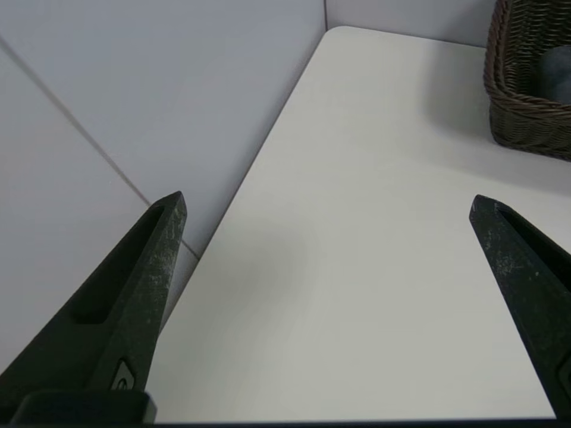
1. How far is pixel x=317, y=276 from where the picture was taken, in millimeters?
Roughly 388 mm from the viewpoint.
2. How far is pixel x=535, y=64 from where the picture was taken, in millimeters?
Roughly 466 mm from the viewpoint.
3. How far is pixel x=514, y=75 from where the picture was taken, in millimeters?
Roughly 464 mm from the viewpoint.
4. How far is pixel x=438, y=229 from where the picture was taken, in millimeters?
Roughly 392 mm from the viewpoint.
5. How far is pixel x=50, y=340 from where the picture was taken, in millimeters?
Roughly 70 mm from the viewpoint.
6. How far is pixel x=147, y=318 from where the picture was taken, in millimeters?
Roughly 88 mm from the viewpoint.
